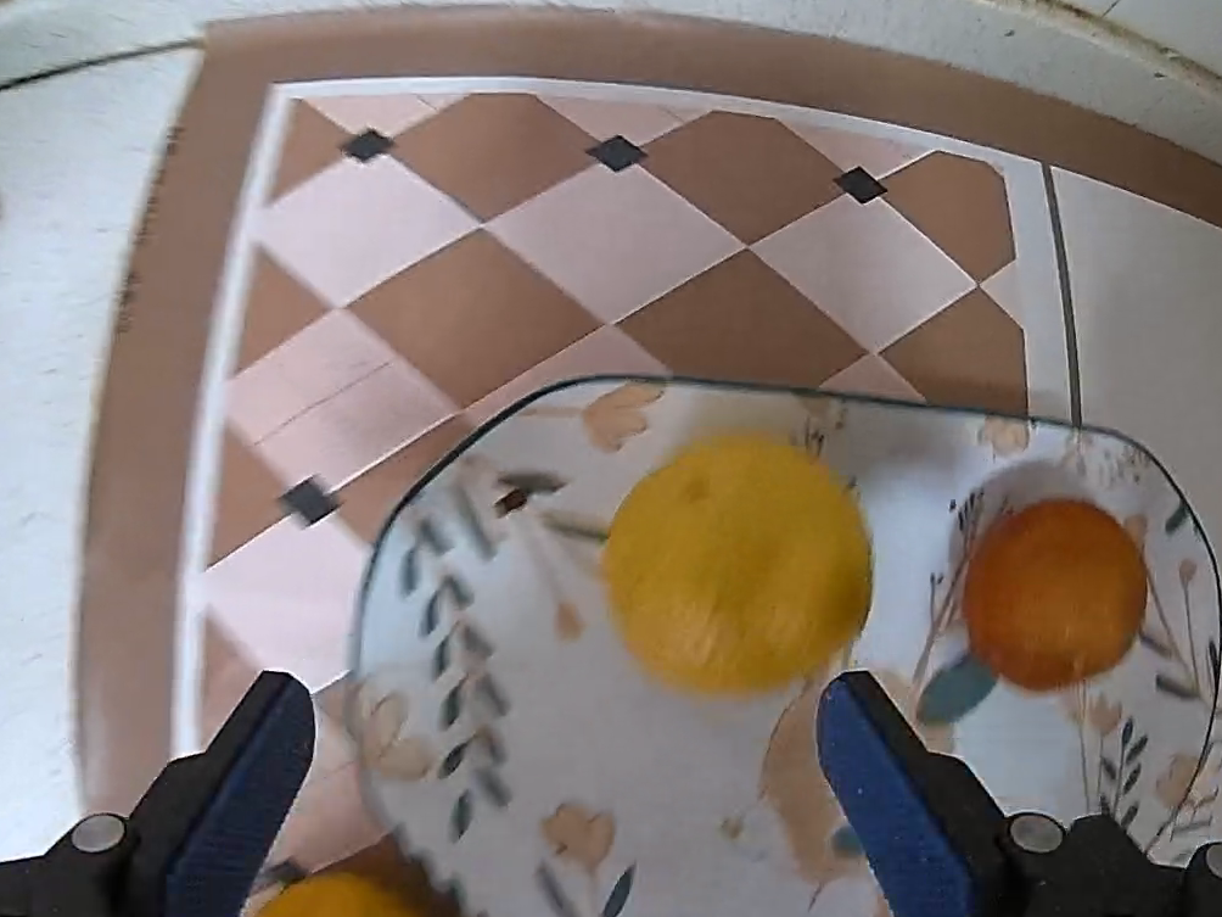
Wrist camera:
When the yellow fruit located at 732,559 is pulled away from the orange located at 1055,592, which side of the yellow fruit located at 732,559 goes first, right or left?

left

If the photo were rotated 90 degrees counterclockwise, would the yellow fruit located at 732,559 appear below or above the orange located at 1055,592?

below

